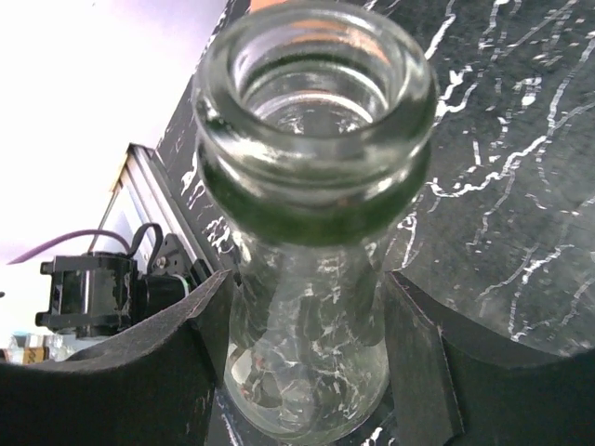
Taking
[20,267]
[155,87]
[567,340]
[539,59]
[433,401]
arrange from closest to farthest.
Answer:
[433,401]
[567,340]
[539,59]
[20,267]
[155,87]

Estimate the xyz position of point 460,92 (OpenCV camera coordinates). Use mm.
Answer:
(118, -95, 286)

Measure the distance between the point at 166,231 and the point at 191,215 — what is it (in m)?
0.053

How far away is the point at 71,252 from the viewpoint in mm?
728

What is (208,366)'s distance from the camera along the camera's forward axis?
103 mm

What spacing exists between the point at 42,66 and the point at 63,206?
23.1cm

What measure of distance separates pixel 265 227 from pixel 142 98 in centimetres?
61.9

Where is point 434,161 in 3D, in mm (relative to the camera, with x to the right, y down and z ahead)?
(101, -45, 292)

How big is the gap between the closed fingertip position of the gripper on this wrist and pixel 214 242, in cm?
33.7

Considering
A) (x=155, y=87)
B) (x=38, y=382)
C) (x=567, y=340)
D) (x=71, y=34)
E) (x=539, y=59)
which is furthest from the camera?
(x=155, y=87)

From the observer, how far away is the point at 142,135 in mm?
662

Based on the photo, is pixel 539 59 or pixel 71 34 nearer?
pixel 539 59

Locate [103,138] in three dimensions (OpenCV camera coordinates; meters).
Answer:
(-0.303, -0.132, 0.644)

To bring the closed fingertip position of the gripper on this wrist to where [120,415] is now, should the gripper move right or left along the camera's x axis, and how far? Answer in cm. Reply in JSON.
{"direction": "left", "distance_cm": 2.4}

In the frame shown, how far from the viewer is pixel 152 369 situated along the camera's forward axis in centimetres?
6.9

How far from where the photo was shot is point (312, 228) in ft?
0.302

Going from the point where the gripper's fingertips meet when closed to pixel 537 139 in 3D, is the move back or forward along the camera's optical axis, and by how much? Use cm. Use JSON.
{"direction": "forward", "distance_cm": 9.5}

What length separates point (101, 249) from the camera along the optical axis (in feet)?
2.299

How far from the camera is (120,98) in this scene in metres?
0.618

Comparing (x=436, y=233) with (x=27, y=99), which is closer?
(x=436, y=233)

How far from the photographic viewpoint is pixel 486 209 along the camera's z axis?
259 mm

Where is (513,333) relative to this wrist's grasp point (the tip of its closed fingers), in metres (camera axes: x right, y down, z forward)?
(0.131, 0.047, 0.085)

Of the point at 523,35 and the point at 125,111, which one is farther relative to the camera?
the point at 125,111

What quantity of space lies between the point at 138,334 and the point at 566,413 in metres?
0.078

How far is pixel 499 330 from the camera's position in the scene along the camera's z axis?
0.791 ft

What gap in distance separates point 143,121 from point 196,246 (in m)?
0.282

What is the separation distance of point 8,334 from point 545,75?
461 millimetres
